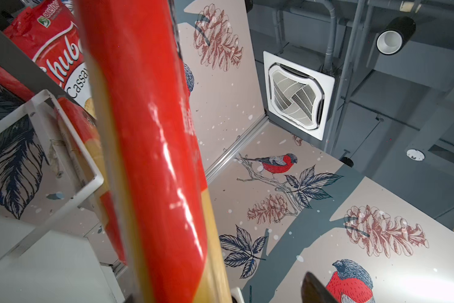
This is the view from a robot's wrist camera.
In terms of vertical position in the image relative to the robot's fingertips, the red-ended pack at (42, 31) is further up.
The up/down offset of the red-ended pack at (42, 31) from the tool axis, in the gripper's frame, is 11.6 cm up.
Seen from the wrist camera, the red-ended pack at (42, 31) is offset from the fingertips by 28.4 cm left.
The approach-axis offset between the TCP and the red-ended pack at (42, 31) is 31.1 cm.
